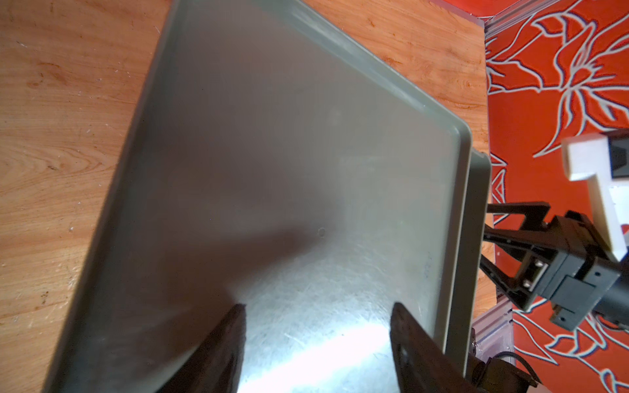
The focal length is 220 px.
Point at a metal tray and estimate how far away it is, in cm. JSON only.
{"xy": [287, 193], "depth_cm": 11.1}
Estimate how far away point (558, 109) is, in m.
0.54
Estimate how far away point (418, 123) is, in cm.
15.1
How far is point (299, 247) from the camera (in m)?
0.11
